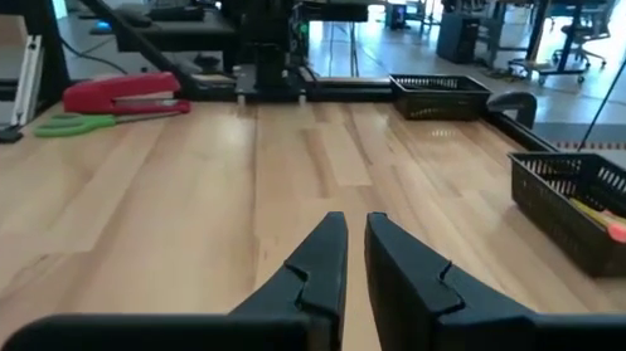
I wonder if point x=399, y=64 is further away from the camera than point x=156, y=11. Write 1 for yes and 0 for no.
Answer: 1
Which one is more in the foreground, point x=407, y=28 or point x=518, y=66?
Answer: point x=518, y=66
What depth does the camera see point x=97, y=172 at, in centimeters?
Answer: 47.5
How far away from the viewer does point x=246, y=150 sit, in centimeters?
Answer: 54.4
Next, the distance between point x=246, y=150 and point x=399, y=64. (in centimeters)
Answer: 361.1
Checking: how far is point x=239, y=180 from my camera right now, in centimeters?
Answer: 47.0
